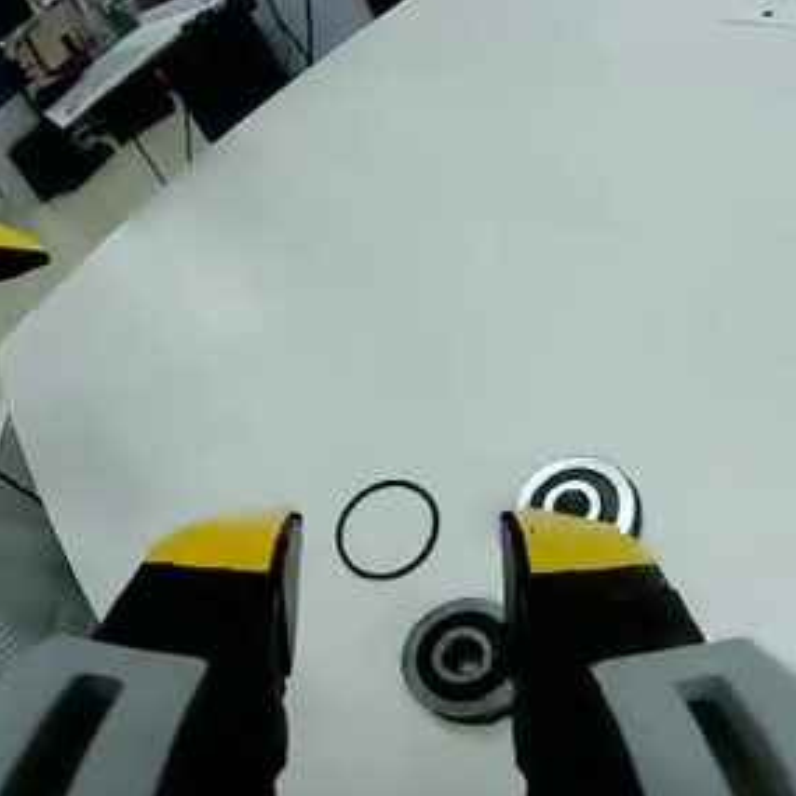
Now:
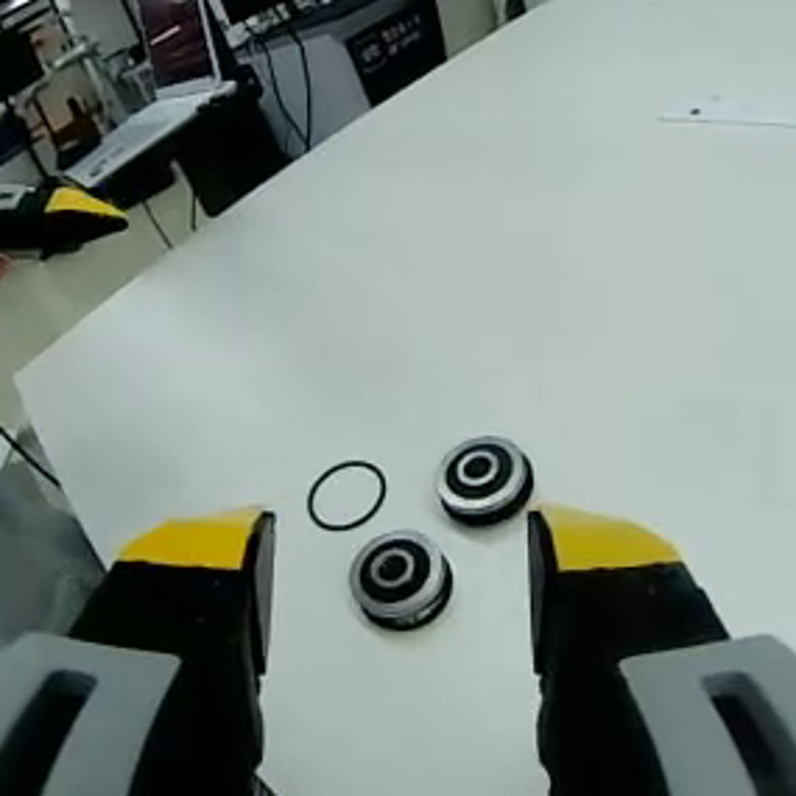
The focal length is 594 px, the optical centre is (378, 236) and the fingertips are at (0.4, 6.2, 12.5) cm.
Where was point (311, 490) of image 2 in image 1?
[342, 514]
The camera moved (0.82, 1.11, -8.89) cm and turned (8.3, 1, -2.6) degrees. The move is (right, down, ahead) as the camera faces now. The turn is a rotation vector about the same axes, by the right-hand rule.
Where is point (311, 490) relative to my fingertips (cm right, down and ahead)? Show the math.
In image 1: (342, 514)
Lens distortion: noticeable, but triangulation still works here
With the camera's turn undone = (342, 514) rotated by (-8.3, -1, 2.6) degrees = (312, 625)
Shift in y = 625 - 490 = 135 px
Pixels from centre = 625 - 236 = 389 px
Depth = (focal length · move down - pixels from centre · move ahead) / shift = (594 · 1.11 - 389 · (-8.89)) / 135 = (659.34 - (-3458.21)) / 135 = 4117.55 / 135 = 30.5 cm
Right of the camera ≈ -3.7 cm
Down from the camera ≈ 14.0 cm
Offset = (right, down, depth) - fingertips = (-3.7, 14.0, 30.5) - (0.4, 6.2, 12.5) = (-4.1, 7.8, 18.0) cm
Between the fingers? no
